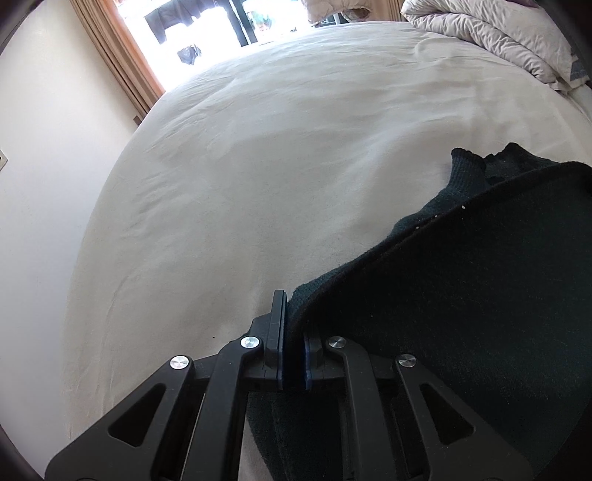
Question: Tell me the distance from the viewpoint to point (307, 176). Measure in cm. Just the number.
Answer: 21

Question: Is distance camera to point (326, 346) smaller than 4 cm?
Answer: no

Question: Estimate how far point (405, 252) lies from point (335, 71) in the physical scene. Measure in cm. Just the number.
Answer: 39

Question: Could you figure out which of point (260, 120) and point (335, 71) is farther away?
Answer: point (335, 71)

